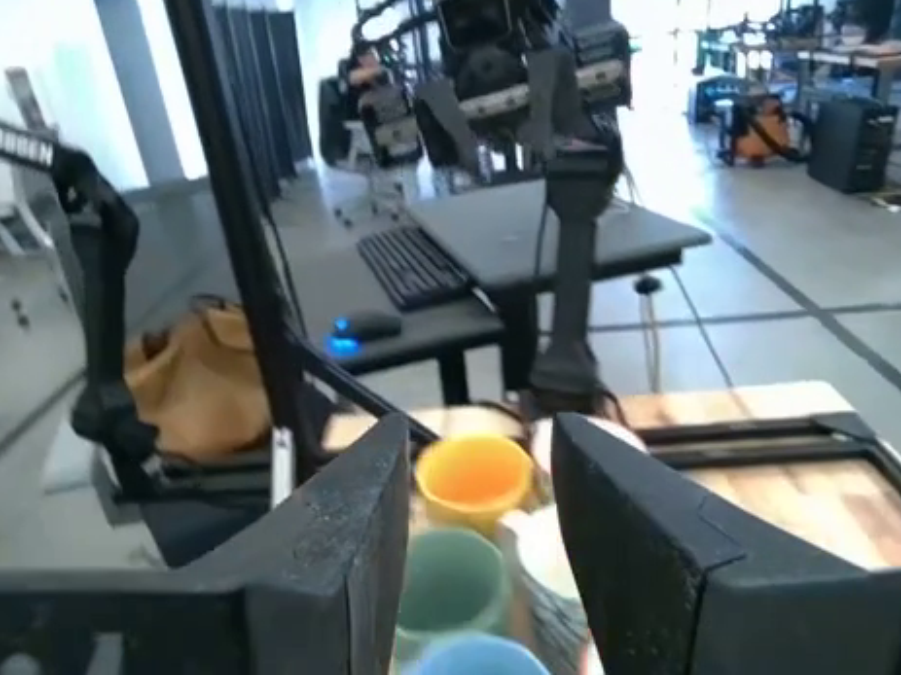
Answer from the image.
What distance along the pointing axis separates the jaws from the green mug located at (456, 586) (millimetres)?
about 235 mm
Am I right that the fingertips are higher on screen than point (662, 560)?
yes
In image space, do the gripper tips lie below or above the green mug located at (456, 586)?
above
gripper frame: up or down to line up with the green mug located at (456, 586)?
down
